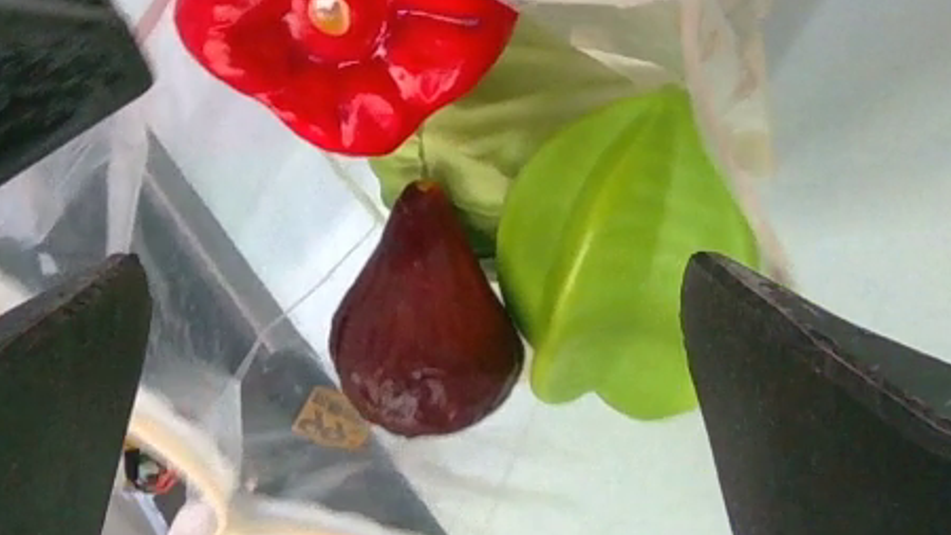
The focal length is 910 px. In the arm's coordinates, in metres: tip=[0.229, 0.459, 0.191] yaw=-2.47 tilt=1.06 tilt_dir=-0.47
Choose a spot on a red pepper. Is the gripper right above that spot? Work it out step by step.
Red pepper: pixel (351, 43)
Spot straight below the gripper: (582, 255)
Error right in the image ≈ -0.041 m
Error up in the image ≈ 0.047 m
Image right, in the arm's axes = (cos(yaw), sin(yaw)) = (cos(-2.47), sin(-2.47)) = (-0.783, -0.622)
Image up, in the arm's axes = (-sin(yaw), cos(yaw)) = (0.622, -0.783)
Move = error right · image right + error up · image up = -0.041 · (-0.783, -0.622) + 0.047 · (0.622, -0.783) = (0.061, -0.011) m
Goal = tip + move = (0.229, 0.459) + (0.061, -0.011) = (0.290, 0.448) m
Length of the move = √(0.061² + (-0.011)²) = 0.062 m
Lined up (within 0.02 m)? 0.062 ≥ 0.02, so no
